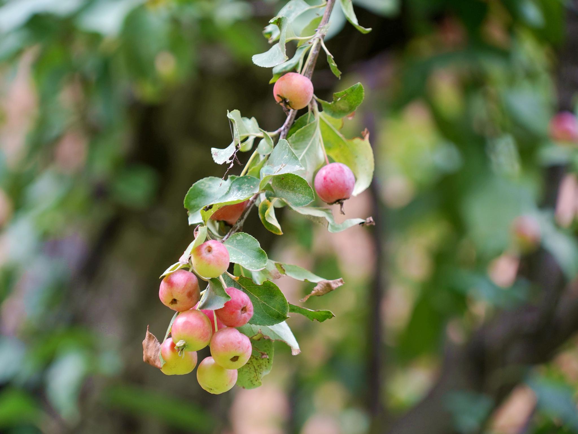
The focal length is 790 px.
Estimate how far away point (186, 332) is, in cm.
44.3
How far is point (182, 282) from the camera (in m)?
0.451
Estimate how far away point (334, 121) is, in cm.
54.6
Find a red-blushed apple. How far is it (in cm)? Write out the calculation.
Position in the image: (191, 330)
Edges: (181, 351), (200, 311)
Apparent span = sqrt((200 - 181)**2 + (351 - 311)**2) = 44 px
Actual span ~ 2.5 cm
Depth = focal length * actual span / apparent span = 790 * 2.5 / 44 = 44.9 cm
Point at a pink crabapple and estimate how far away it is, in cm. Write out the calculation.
Position in the image: (334, 183)
Edges: (326, 202), (342, 163)
Apparent span = sqrt((342 - 326)**2 + (202 - 163)**2) = 42 px
Actual span ~ 2.7 cm
Depth = focal length * actual span / apparent span = 790 * 2.7 / 42 = 50.8 cm
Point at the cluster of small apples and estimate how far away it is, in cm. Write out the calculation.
Position in the image: (206, 323)
Edges: (199, 245), (211, 392)
Apparent span = sqrt((211 - 199)**2 + (392 - 245)**2) = 147 px
Actual span ~ 8.4 cm
Depth = focal length * actual span / apparent span = 790 * 8.4 / 147 = 45.1 cm
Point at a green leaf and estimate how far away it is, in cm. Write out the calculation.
Position in the image: (329, 218)
Edges: (289, 205), (372, 224)
Apparent span = sqrt((372 - 289)**2 + (224 - 205)**2) = 85 px
Actual span ~ 5.4 cm
Depth = focal length * actual span / apparent span = 790 * 5.4 / 85 = 50.2 cm
